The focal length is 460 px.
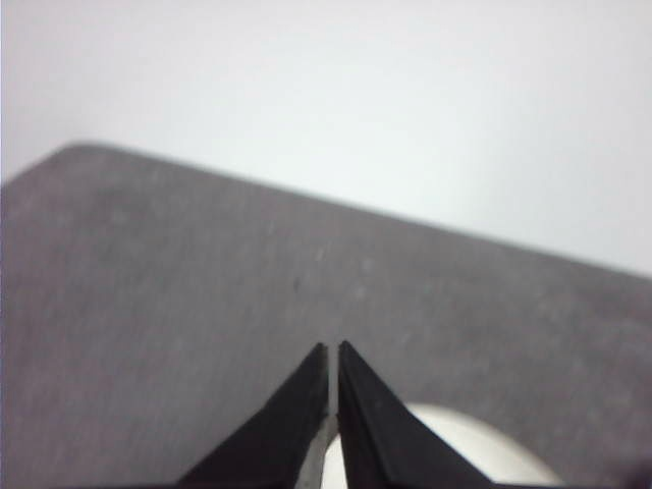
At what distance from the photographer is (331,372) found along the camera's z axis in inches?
16.00

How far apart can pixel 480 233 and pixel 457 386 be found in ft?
1.419

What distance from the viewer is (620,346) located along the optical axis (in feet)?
1.971

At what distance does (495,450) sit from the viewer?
0.355 meters

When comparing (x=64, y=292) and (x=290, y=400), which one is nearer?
(x=290, y=400)

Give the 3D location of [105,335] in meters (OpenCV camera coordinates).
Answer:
(-0.181, 0.072, 0.369)

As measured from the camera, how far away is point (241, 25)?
2.081 ft

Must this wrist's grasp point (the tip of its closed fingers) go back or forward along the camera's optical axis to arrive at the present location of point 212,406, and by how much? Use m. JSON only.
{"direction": "forward", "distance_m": 0.214}

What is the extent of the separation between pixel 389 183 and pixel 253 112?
0.797 ft

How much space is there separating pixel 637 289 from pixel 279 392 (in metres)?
0.892

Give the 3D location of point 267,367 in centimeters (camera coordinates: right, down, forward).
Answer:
(-5.6, 10.3, 38.9)

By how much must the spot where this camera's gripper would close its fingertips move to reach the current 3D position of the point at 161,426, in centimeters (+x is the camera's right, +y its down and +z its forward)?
(-11.6, 9.2, 18.9)

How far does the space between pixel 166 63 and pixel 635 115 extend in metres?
0.711

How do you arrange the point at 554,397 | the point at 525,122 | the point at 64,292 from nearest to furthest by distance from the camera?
the point at 64,292 → the point at 554,397 → the point at 525,122

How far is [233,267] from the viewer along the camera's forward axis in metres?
0.508

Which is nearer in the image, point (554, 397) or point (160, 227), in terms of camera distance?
point (554, 397)

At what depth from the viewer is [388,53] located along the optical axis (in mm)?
660

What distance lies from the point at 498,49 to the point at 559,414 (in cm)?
49.5

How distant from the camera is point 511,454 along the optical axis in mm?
350

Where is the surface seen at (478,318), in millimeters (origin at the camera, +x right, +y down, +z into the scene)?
(176, 89, 562)

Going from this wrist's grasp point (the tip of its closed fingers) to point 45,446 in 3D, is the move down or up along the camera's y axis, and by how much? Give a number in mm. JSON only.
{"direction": "down", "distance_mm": 91}

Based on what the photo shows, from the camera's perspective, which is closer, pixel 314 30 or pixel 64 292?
pixel 64 292

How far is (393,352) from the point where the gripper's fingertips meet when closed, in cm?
34.4

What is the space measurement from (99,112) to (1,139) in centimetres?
15.2

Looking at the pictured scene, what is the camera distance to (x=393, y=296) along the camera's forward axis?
54.9cm

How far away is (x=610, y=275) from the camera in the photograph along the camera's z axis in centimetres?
83.1

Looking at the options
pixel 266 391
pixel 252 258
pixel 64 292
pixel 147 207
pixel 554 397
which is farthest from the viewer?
pixel 147 207
